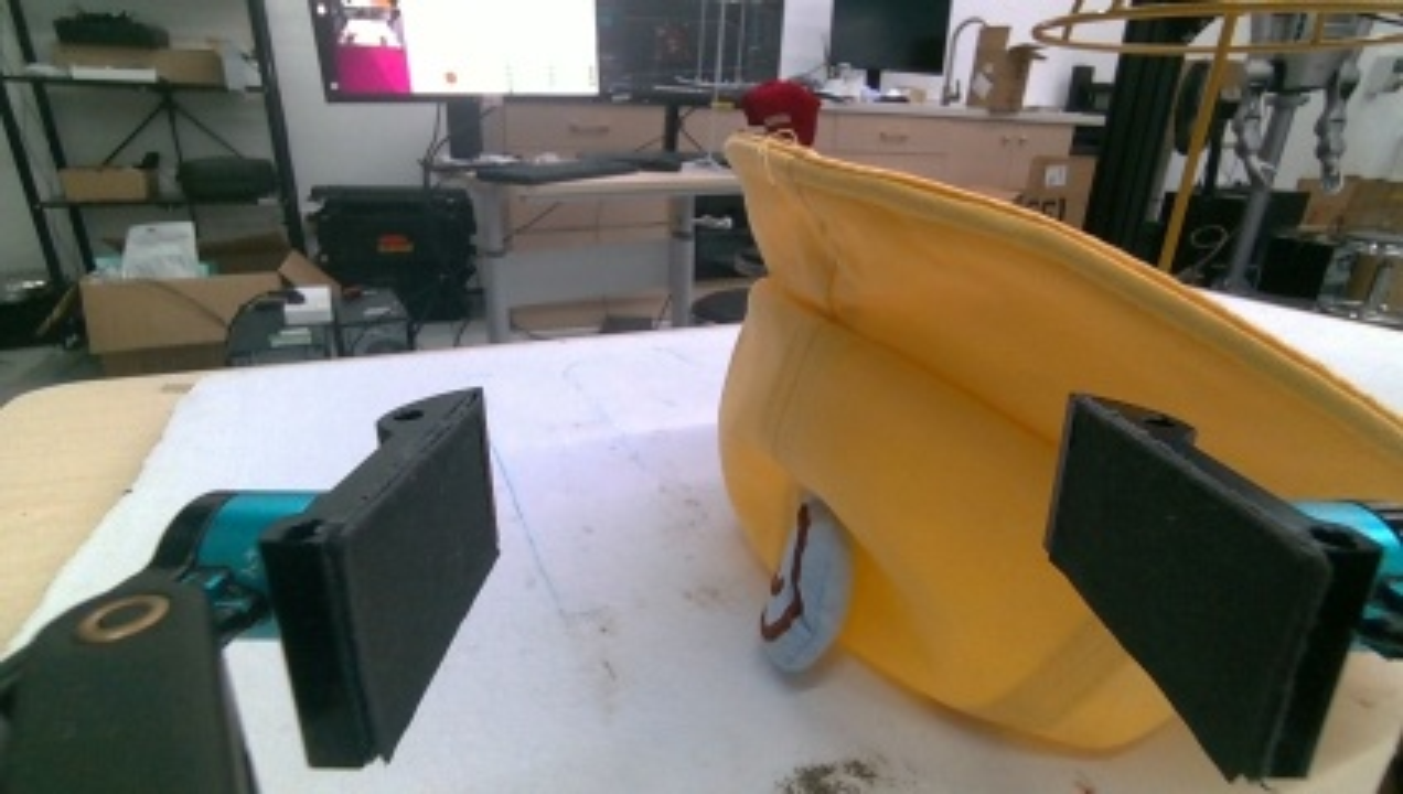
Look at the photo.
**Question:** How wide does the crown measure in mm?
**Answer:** 19 millimeters

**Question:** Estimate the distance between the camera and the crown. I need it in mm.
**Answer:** 169 millimeters

